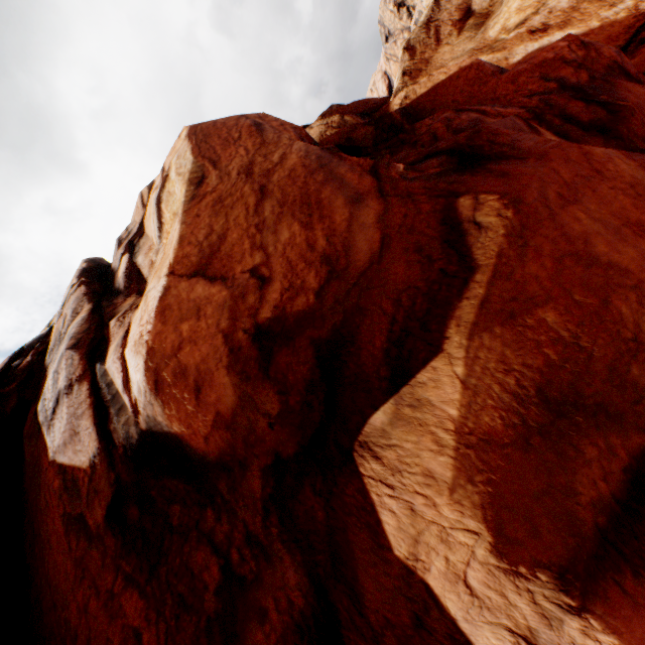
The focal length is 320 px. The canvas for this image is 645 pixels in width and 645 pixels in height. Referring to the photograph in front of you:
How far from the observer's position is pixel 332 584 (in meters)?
2.62

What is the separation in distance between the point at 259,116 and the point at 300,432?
4.52 meters

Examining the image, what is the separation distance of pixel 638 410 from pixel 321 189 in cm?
314

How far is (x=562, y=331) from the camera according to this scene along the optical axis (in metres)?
2.10

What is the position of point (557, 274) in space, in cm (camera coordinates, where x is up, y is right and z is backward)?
(33, 161, -221)

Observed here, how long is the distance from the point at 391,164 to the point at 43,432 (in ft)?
16.9

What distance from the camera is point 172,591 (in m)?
3.01

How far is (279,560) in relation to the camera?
9.20 ft

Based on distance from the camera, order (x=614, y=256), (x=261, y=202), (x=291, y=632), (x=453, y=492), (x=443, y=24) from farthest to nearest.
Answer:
(x=443, y=24), (x=261, y=202), (x=291, y=632), (x=614, y=256), (x=453, y=492)

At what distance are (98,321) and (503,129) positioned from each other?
5543 millimetres

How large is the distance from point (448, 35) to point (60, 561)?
48.9 ft

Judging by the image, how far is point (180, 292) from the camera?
3180mm

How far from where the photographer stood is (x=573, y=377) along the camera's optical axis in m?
1.98

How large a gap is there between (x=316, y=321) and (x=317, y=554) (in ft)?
6.54

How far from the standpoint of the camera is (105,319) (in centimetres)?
456

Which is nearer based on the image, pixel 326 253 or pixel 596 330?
pixel 596 330

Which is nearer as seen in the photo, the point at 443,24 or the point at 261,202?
the point at 261,202

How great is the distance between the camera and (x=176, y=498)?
3.14 metres

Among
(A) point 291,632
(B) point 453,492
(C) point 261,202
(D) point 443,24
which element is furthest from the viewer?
(D) point 443,24

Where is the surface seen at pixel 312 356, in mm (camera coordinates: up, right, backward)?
(-317, -90, -3027)

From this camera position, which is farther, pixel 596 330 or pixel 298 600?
pixel 298 600

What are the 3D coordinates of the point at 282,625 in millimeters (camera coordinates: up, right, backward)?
(-2511, -330, -2674)

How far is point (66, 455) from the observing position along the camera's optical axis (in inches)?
137
